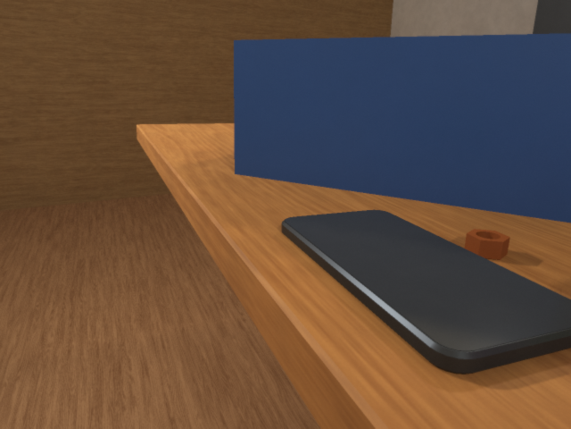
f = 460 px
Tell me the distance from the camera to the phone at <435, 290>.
The phone at <435, 290> sits about 185 millimeters away.
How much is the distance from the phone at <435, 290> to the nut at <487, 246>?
~73 millimeters
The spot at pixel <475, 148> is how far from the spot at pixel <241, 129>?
It comes to 203 millimeters.
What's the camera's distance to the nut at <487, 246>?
The camera is 240 millimeters from the nut at <487, 246>.
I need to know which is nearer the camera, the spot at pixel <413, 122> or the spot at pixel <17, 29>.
The spot at pixel <413, 122>, it seems.
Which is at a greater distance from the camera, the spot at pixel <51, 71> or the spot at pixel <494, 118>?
The spot at pixel <51, 71> sits farther back.
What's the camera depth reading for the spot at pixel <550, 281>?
217 millimeters, roughly.
